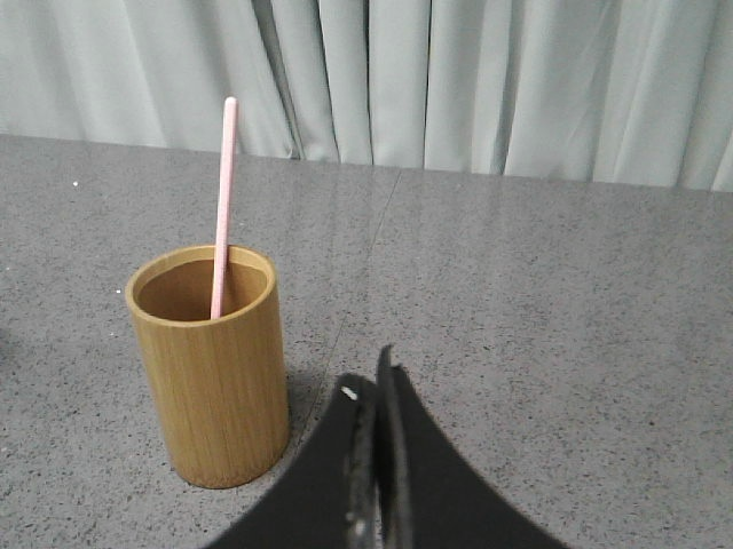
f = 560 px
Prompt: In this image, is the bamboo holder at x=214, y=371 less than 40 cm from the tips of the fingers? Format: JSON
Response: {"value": true}

